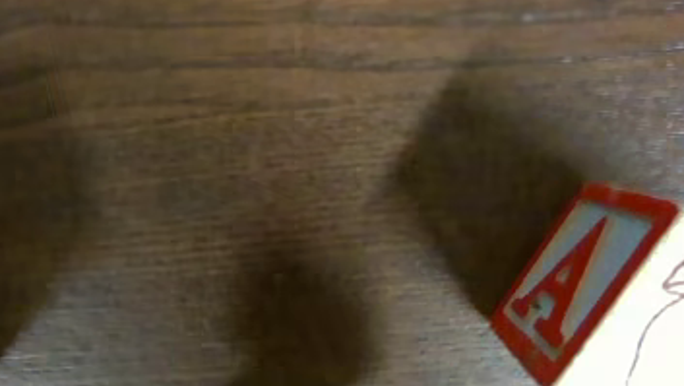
Q1. Kindly provide the distance between point <270, 169> and point <204, 6>. [centimetres] Round it.
A1. approximately 3 cm

Q2. Quick one: depth of point <256, 12> in centimetres? Round it.
A2. approximately 11 cm

Q3. Is point <407, 39> less than 4.7 cm from the camera? (yes/no)
A3. no

Q4. What depth would a depth sensor at the camera report for point <254, 165> in centimetres? Round it.
A4. approximately 11 cm

Q5. Depth estimate for point <270, 169>, please. [centimetres] Round it.
A5. approximately 11 cm

Q6. What's the camera's distance to point <204, 6> in centimetres? Round it.
A6. approximately 11 cm

Q7. What's the z-distance of point <357, 350> from the camera in centimetres? Round it.
A7. approximately 11 cm

Q8. Point <256, 12> to point <555, 289>, how far in centimetres? Round it.
A8. approximately 7 cm

